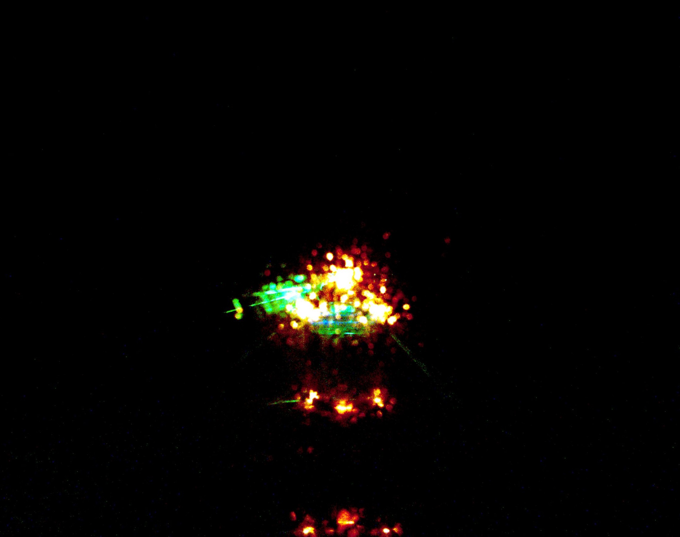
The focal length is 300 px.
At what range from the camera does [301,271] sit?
6.50 metres

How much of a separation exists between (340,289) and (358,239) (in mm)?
1145

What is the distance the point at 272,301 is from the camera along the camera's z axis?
84.7 ft

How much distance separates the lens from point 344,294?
652 cm

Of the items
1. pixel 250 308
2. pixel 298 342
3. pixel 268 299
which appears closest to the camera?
pixel 298 342

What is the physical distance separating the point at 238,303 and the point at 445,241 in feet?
57.8

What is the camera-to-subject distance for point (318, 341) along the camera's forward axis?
6604 millimetres

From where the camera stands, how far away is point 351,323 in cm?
640

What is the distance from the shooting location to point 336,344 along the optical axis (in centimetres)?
637

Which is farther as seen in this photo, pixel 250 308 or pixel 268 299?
pixel 268 299

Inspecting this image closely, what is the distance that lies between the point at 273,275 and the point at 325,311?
2442 cm

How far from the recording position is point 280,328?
9964 millimetres

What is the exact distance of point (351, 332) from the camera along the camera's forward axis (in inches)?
253

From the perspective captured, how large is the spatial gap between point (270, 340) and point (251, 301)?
516 inches

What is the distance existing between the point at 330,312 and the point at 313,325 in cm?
46

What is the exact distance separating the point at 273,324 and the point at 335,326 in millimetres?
4854

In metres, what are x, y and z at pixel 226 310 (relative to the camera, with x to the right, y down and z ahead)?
(-5.81, 2.10, 15.28)

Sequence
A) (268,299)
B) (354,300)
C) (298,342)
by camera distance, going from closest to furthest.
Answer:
(354,300) < (298,342) < (268,299)

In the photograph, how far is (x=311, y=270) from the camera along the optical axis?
22.0 ft

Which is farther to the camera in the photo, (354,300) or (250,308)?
(250,308)

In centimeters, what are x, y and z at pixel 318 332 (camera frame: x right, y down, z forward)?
(-47, 138, 647)

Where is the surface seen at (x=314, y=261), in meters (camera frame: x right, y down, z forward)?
(-0.55, -0.15, 6.56)
